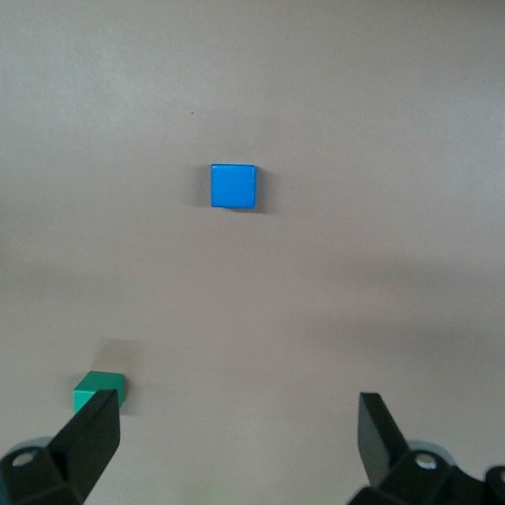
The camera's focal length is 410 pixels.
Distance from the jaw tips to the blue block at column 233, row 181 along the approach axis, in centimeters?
roughly 31.4 centimeters
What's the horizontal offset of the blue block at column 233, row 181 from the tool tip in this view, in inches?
1.1 inches left
